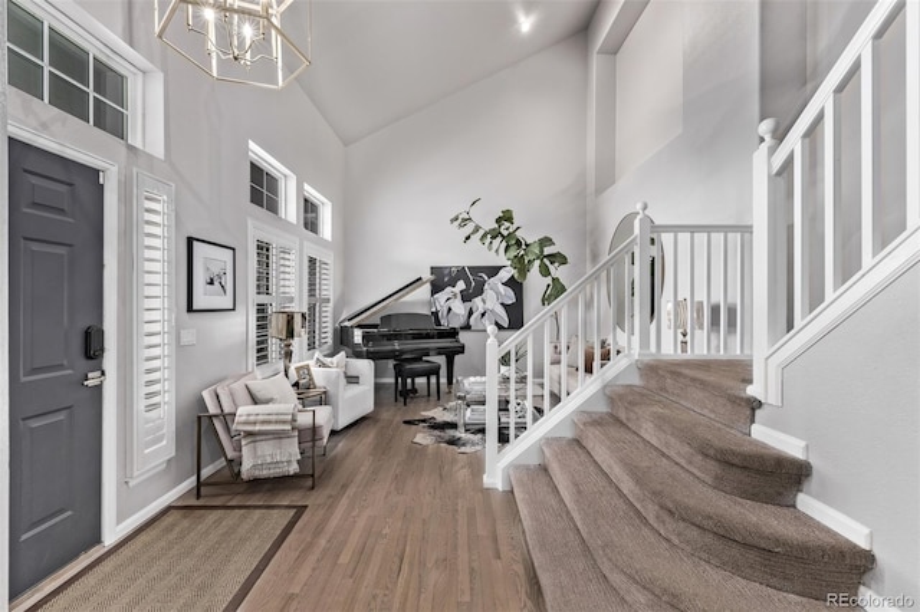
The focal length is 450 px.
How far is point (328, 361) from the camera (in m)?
4.85
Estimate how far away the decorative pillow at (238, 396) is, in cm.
328.9
